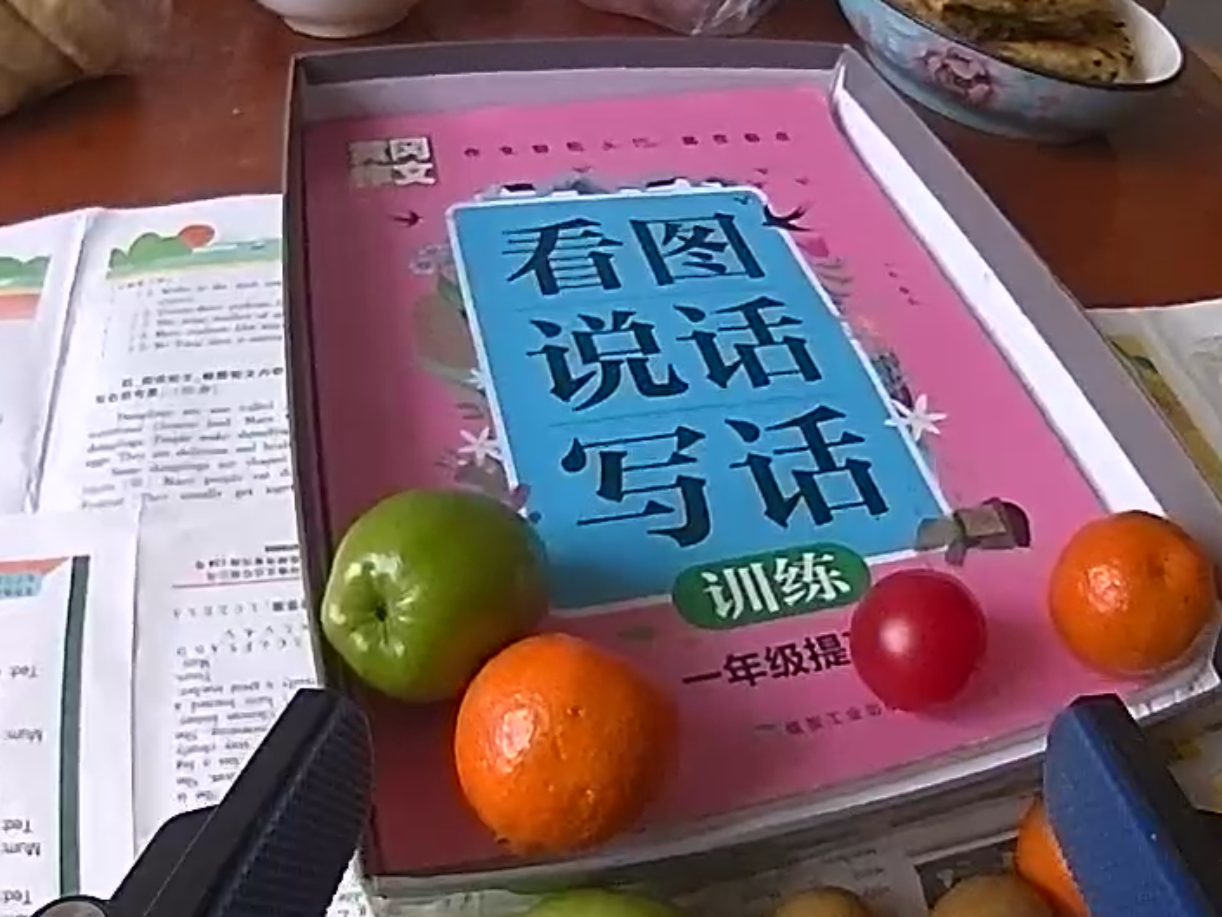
To drag the orange at (562, 735) away from the tomato at (917, 633), should I pull it rightward in the picture? No.
Which should a helper touch first if told to work through the objects from left to right in this photo, the green apple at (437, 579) or the tomato at (917, 633)? The green apple.
